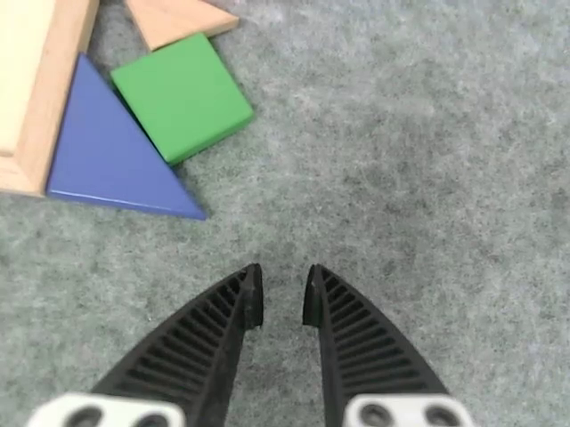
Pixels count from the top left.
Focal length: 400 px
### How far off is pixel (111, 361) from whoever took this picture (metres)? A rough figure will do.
about 0.13m

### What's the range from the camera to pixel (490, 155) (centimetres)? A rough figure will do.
about 17cm

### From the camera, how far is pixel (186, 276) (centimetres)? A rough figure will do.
about 14cm

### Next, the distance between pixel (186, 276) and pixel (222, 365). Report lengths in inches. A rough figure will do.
about 2in

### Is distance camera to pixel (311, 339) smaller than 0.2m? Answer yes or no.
yes

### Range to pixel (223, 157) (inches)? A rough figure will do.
about 6in

